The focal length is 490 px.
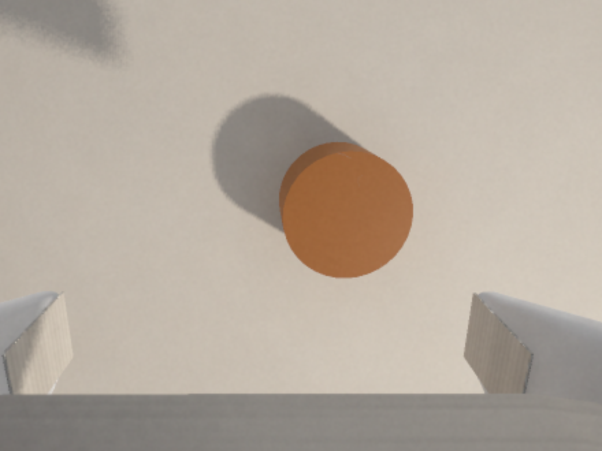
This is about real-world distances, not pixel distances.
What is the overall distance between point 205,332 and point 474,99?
15.8 cm

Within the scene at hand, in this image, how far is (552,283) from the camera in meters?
0.240

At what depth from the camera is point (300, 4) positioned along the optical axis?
0.196 m

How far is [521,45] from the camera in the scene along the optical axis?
209 millimetres

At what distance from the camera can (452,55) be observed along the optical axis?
207 millimetres

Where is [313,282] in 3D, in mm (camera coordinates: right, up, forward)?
(6, -27, 229)

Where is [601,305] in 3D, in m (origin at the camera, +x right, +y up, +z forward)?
(0.146, -0.039, 0.245)

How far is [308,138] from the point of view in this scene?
0.691 feet

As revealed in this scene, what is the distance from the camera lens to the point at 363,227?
190 mm

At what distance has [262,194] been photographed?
215 millimetres

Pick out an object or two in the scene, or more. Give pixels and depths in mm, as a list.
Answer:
- cylinder [344,209]: 188 mm

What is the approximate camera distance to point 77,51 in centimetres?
19.3

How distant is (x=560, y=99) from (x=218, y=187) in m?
0.150

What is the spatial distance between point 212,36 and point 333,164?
0.235 feet
